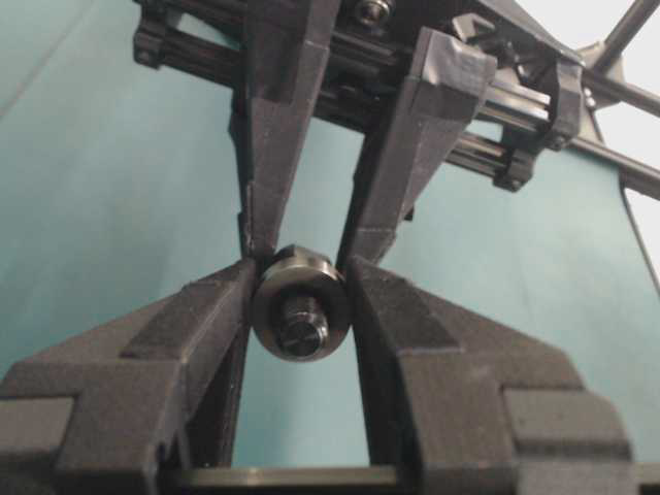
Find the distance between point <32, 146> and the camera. 287 mm.
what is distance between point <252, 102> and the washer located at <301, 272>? 41 mm.
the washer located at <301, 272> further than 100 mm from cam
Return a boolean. True
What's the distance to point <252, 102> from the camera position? 151 mm.
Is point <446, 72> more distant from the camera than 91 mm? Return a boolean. True
